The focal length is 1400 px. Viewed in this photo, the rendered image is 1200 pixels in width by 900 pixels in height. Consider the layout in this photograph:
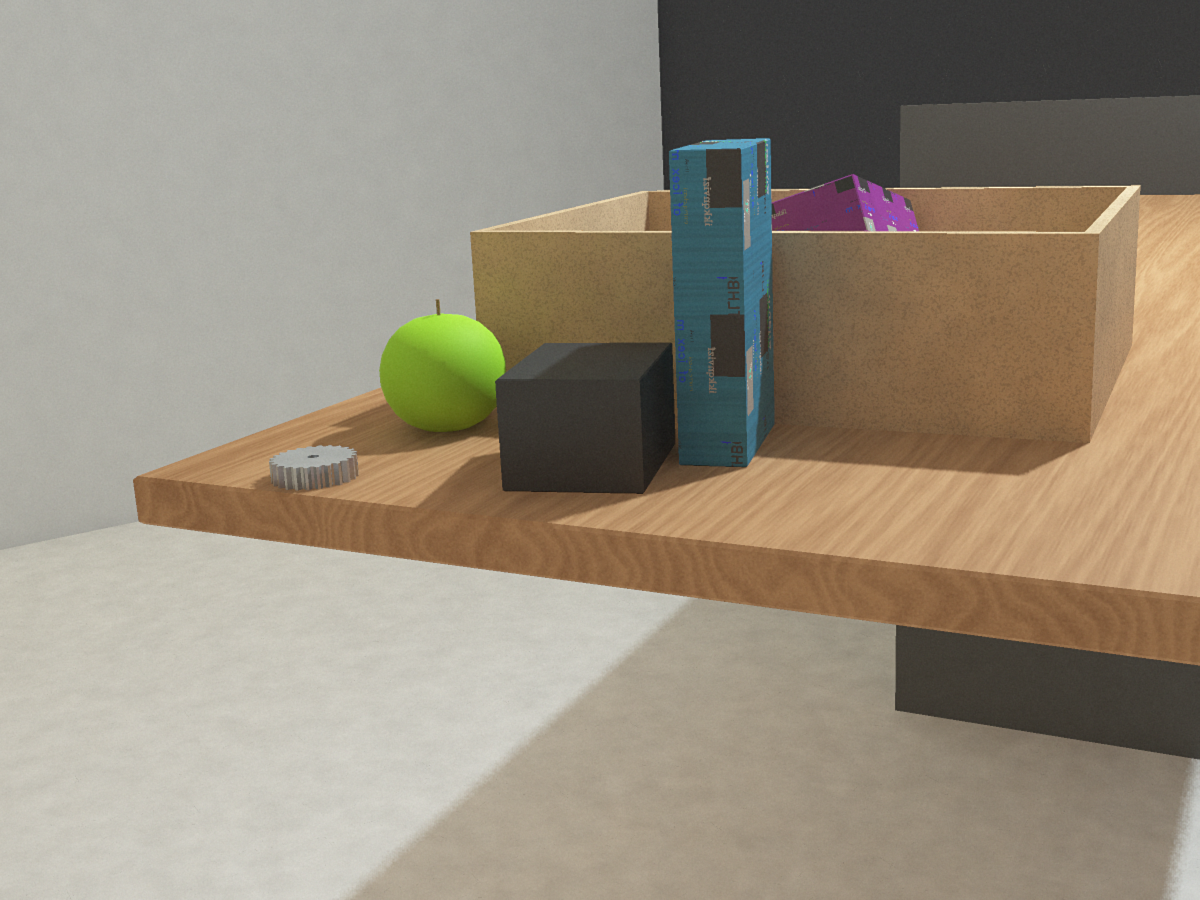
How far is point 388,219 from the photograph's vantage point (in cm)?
419.5

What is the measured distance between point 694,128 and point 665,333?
3.768 m

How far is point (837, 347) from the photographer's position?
0.854m

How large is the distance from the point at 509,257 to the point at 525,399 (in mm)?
210

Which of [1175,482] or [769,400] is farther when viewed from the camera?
[769,400]

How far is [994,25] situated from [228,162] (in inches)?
81.57

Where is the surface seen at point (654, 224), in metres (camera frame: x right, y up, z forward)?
(0.047, 0.193, 1.196)

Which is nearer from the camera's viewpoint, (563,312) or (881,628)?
(563,312)

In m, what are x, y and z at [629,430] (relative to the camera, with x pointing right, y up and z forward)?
(0.016, 0.010, 0.741)

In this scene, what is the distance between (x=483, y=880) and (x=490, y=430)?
4.478ft

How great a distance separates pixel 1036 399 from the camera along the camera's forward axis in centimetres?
81.2

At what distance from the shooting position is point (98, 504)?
387.7 cm

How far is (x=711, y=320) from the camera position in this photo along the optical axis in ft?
2.534

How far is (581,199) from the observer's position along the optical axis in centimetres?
455.7

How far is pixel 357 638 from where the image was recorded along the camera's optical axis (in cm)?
303.5

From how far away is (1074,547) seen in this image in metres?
0.637

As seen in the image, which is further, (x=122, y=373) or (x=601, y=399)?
(x=122, y=373)

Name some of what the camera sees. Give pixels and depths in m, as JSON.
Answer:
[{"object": "box", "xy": [586, 417], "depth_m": 0.744}]
